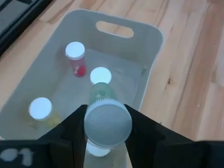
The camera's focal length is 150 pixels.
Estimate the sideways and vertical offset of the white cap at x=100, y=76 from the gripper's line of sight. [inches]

0.0 inches to the left, 0.1 inches up

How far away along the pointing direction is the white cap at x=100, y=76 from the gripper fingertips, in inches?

3.3 inches

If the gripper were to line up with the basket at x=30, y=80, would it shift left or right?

Left

